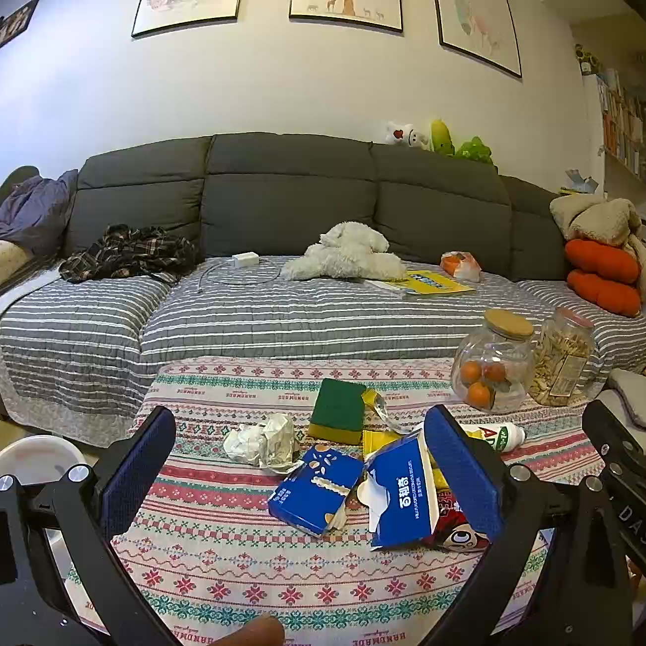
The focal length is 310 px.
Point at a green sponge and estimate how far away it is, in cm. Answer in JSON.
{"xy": [338, 409], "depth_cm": 35.1}
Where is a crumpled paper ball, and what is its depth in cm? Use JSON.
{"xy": [262, 442], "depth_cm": 28.2}
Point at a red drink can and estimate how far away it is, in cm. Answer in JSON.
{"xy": [458, 529], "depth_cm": 18.9}
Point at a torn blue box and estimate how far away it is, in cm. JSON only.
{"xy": [401, 500], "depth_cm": 21.6}
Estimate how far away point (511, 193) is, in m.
0.965
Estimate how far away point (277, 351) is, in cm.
49.4
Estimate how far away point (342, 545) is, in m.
0.217
